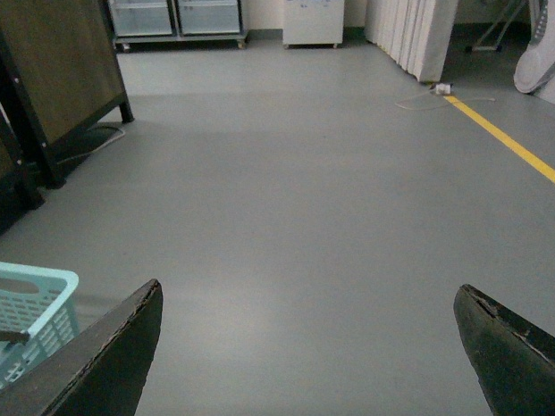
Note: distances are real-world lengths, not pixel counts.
What's the straight distance from the spot at (147, 356) over to the spot at (56, 360)? Reply in plain English.
The vector from the spot at (147, 356) to the spot at (56, 360) has a length of 0.025 m.

Please estimate how far the spot at (514, 362) lies from the spot at (39, 156). Reply in plain English.
Taking depth into account, the spot at (514, 362) and the spot at (39, 156) are 1.440 m apart.

Work out which of the spot at (59, 181) and the spot at (84, 392) is closer to the camera. Reply in plain English.
Of the spot at (59, 181) and the spot at (84, 392), the one in front from the camera's view is the spot at (84, 392).

I want to know how far the spot at (147, 356) is from the camera. Reply in plain English.
Looking through the camera, the spot at (147, 356) is about 0.088 m away.

Please tell me the depth of the spot at (56, 360) as seen from the camera. Reply in plain English.
By my estimate, the spot at (56, 360) is 0.066 m from the camera.

How do the spot at (514, 362) and the spot at (39, 156) compare, which is closer to the camera? Reply in plain English.
Looking at the spot at (514, 362) and the spot at (39, 156), what sits nearer the lens is the spot at (514, 362).

How far into the scene is the spot at (508, 351), counting from the camera? Reply in plain English.
From the lens, the spot at (508, 351) is about 0.078 m away.

